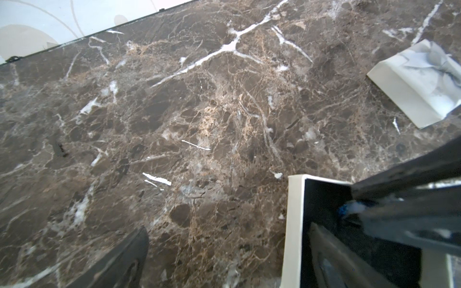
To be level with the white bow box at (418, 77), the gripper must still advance 11 cm.
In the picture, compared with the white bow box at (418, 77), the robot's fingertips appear lower.
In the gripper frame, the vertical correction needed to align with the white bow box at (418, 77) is 7 cm up.
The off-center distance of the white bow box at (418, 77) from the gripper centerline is 19 cm to the right.
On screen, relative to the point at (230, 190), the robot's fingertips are lower.
